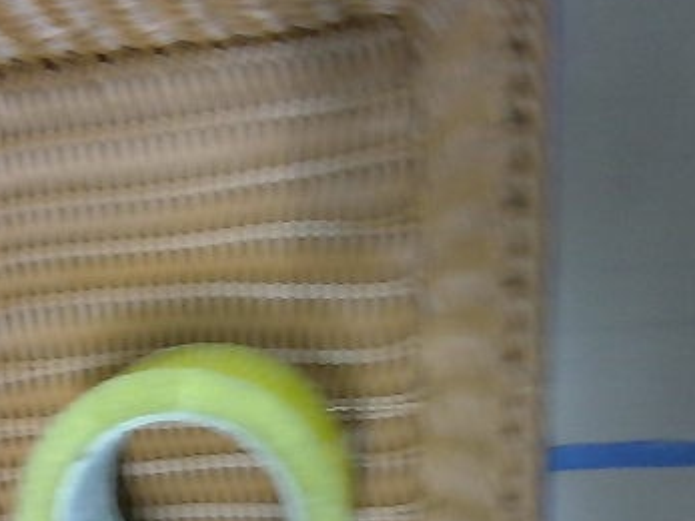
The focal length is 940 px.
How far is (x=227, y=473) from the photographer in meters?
0.349

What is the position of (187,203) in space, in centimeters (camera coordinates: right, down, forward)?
(-5.8, -2.1, 34.4)

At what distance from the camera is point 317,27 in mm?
332

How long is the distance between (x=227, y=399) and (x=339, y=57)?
0.410ft

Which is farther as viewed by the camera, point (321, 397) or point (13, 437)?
point (13, 437)

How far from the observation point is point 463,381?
30.3 centimetres

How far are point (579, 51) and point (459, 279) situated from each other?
9.5 centimetres

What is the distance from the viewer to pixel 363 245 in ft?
1.096

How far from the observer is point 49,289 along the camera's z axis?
1.159ft

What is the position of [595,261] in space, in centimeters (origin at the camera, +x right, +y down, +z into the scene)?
(8.9, 0.1, 34.0)

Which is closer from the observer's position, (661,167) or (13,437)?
(661,167)

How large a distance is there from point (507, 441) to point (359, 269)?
0.282 ft

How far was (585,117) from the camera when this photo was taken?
33.5cm

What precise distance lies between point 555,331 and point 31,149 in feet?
0.671

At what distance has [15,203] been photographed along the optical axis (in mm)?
352

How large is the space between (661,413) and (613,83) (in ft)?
0.396

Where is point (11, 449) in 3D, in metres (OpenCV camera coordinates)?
(-0.132, 0.074, 0.359)

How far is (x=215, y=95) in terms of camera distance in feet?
1.111

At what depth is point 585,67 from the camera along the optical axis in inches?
13.14

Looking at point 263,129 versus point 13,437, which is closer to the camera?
point 263,129

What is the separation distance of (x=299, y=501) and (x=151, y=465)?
8.2 cm
